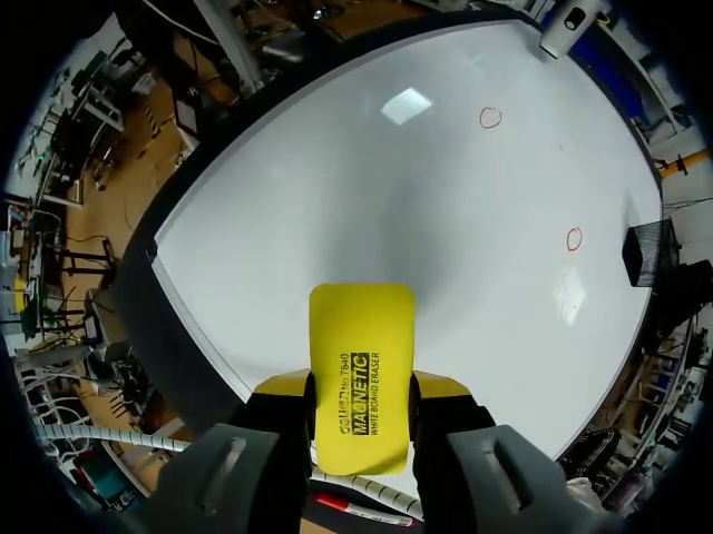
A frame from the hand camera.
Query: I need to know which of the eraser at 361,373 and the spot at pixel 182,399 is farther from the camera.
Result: the spot at pixel 182,399
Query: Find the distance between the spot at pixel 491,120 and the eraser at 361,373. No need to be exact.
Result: approx. 263 mm
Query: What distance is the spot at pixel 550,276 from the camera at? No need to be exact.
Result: approx. 178 mm
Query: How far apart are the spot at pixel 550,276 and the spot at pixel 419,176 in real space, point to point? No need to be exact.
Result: approx. 163 mm
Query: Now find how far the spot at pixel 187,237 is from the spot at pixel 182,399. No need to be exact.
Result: approx. 189 mm
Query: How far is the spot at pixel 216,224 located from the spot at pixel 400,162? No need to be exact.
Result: approx. 175 mm
